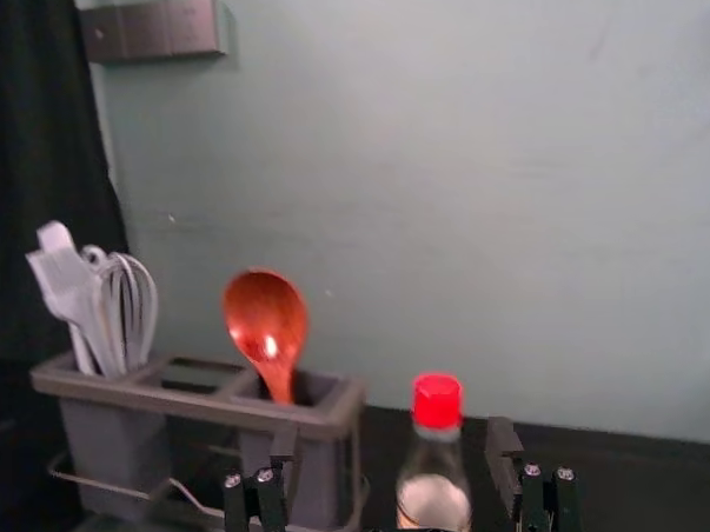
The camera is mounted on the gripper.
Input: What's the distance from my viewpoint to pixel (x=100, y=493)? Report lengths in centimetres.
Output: 35.0 centimetres
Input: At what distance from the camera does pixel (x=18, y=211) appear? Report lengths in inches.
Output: 31.9 inches
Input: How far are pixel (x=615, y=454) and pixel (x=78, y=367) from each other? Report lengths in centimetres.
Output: 50.7 centimetres
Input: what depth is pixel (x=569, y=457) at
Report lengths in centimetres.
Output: 47.0 centimetres
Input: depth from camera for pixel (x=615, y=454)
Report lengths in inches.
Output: 18.5 inches
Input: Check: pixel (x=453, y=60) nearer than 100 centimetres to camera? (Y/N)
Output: Y
